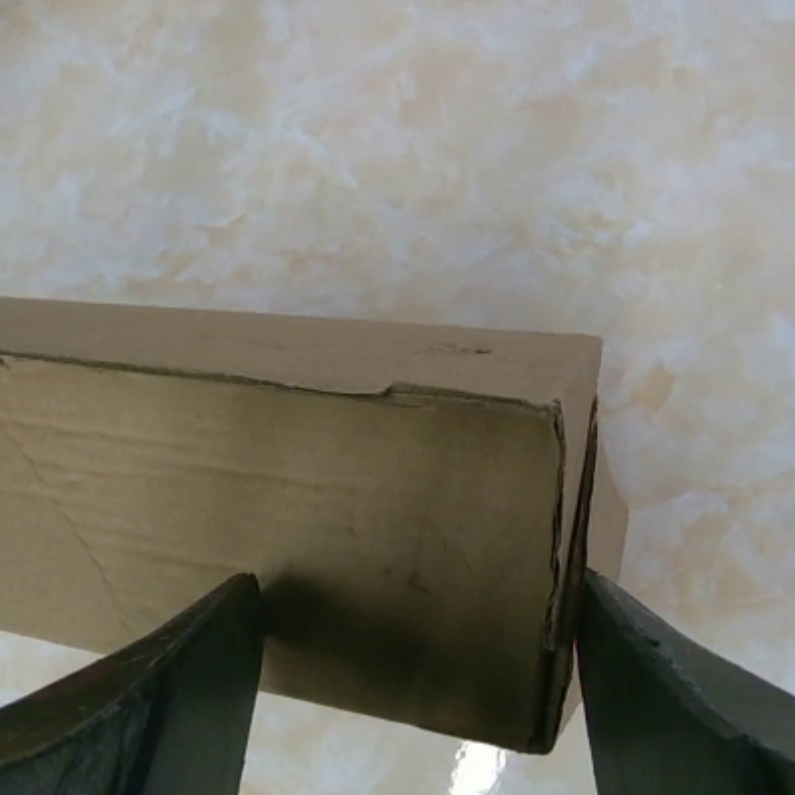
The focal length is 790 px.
### Looking at the image, is the plain brown corrugated cardboard box at (30, 468) situated on the gripper's left or right?
(A) left
(B) right
A

### How far away does the plain brown corrugated cardboard box at (30, 468) sit from the point where this was shot?
(A) 0.157 m
(B) 0.090 m
(C) 0.051 m
A

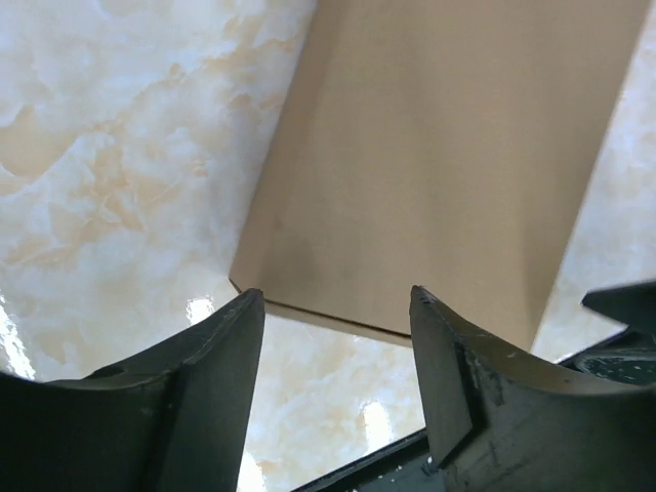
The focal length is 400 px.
### Looking at the image, is the plain brown corrugated cardboard box at (438, 138) situated on the gripper's left or right?
(A) left
(B) right
B

### How far away does the plain brown corrugated cardboard box at (438, 138) sit from the point where this was shot?
(A) 0.102 m
(B) 0.199 m
(C) 0.387 m
B

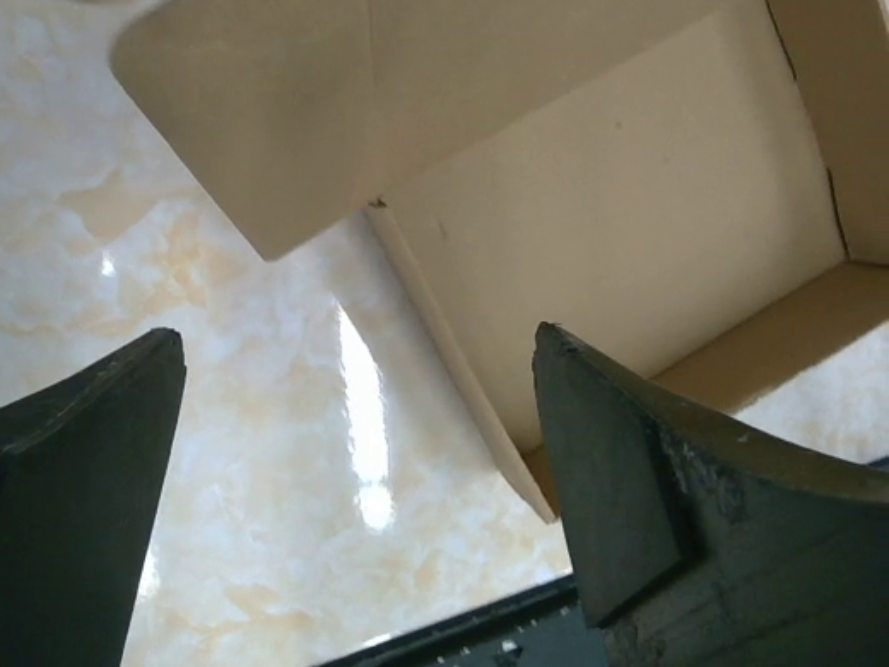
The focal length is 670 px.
### Looking at the image, is the box at (689, 209) situated on the gripper's left or right?
(A) right
(B) left
A

### How far away does the box at (689, 209) sit from the point where this was shot?
(A) 0.226 m
(B) 0.079 m
(C) 0.134 m
(D) 0.382 m
D

